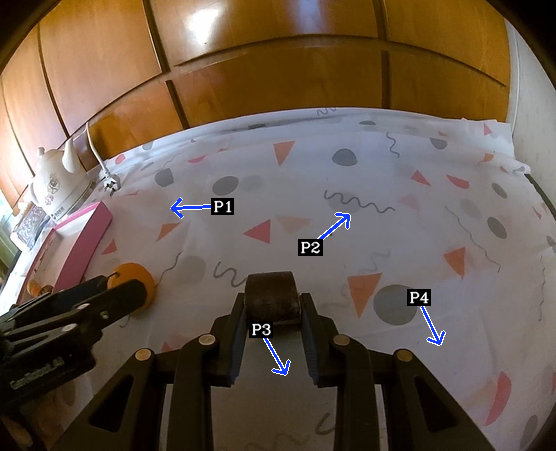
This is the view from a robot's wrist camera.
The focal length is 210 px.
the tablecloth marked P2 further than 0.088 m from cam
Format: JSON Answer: {"value": true}
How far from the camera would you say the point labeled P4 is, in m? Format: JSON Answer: {"value_m": 0.090}
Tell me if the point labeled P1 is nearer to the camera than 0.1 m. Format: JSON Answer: {"value": false}
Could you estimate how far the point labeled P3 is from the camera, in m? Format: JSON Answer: {"value_m": 0.102}
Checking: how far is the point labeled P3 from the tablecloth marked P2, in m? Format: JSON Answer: {"value_m": 0.133}
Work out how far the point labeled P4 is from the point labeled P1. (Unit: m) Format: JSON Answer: {"value_m": 0.271}
